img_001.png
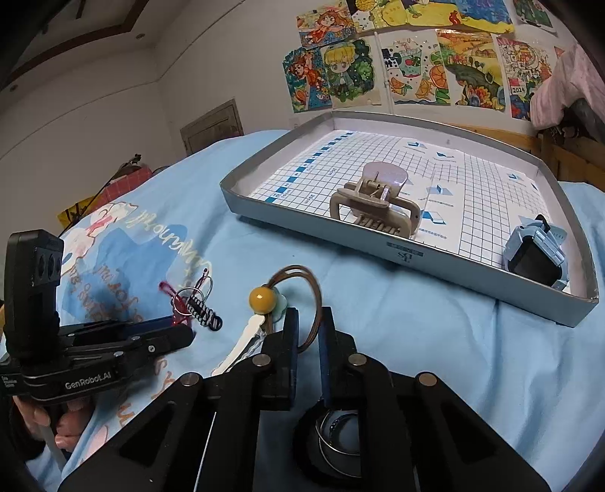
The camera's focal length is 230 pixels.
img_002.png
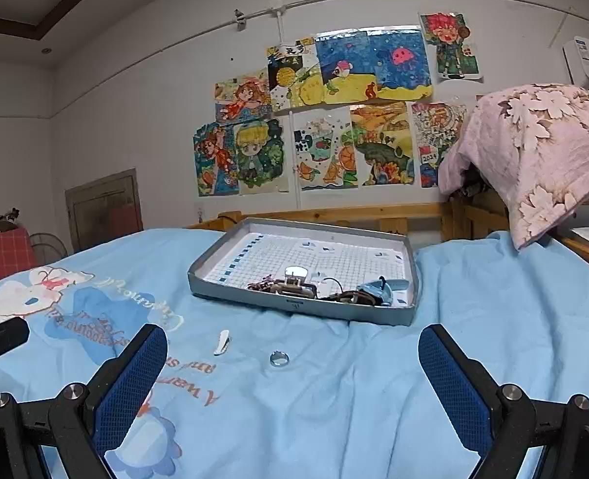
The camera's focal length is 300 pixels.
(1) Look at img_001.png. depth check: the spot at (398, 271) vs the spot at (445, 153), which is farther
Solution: the spot at (445, 153)
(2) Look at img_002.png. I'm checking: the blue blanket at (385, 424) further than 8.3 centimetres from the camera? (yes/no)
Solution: yes
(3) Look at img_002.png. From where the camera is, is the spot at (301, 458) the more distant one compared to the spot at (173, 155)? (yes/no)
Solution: no
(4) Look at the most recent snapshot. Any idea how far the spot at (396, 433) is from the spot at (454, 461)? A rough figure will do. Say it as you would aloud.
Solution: six centimetres
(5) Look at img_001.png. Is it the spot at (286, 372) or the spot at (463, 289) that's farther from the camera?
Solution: the spot at (463, 289)
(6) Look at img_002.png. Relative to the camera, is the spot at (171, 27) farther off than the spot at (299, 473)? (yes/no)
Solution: yes
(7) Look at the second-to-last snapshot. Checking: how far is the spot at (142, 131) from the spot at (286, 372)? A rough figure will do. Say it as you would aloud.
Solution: two hundred fifty-eight centimetres
